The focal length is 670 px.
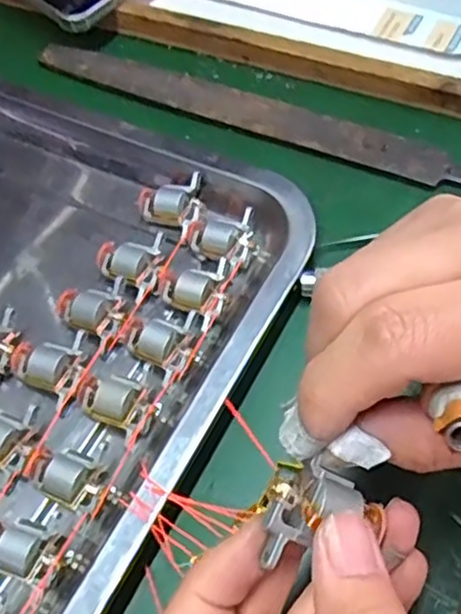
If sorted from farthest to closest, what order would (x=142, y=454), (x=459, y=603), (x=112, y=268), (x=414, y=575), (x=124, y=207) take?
(x=124, y=207), (x=112, y=268), (x=142, y=454), (x=459, y=603), (x=414, y=575)

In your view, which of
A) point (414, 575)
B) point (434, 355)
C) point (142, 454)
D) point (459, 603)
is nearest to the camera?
point (434, 355)

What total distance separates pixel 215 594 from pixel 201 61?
312 millimetres

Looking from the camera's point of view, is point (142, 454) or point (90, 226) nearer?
point (142, 454)

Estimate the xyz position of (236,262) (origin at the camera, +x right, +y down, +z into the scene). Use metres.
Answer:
(0.003, -0.021, 0.307)

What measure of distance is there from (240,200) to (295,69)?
9.7 centimetres

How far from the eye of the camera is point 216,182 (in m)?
0.328

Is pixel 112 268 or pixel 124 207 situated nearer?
pixel 112 268

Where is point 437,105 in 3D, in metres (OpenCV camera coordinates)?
(0.108, -0.105, 0.336)

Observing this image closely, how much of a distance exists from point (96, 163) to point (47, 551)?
0.626 feet

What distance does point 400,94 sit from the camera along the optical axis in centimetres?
34.3

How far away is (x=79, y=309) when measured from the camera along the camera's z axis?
0.300 metres

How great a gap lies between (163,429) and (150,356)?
31 mm

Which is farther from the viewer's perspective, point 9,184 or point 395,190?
point 9,184

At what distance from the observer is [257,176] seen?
31.8cm

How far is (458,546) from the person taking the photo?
9.36 inches

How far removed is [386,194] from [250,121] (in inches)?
3.33

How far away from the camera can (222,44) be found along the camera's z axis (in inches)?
14.97

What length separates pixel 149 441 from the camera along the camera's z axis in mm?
282

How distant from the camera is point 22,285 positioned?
325 mm

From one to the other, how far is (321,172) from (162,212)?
0.082 m

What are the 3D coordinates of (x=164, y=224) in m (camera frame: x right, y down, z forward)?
(-0.031, -0.041, 0.330)

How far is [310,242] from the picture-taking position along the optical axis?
11.53 inches
